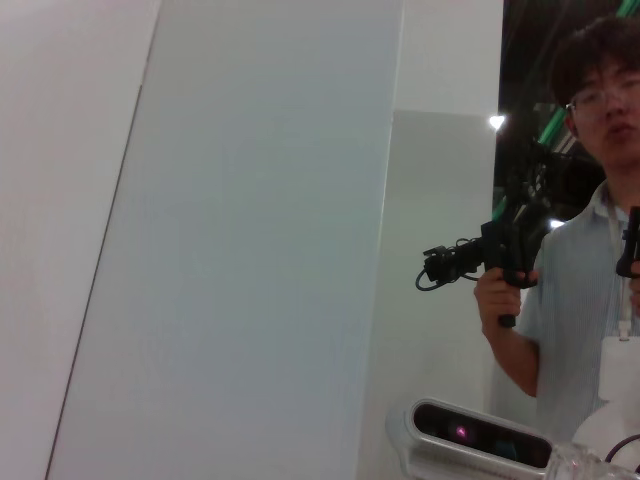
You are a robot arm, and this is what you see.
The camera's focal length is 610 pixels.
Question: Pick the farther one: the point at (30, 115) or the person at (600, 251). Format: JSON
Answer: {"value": "person at (600, 251)"}

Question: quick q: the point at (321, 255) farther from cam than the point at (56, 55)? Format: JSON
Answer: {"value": true}

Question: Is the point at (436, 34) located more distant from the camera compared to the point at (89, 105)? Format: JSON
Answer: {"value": true}

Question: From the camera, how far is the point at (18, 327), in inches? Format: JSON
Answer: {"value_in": 26.4}

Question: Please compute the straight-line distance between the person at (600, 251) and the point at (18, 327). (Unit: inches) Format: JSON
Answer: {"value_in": 35.7}

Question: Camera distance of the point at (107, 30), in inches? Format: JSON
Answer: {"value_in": 31.8}

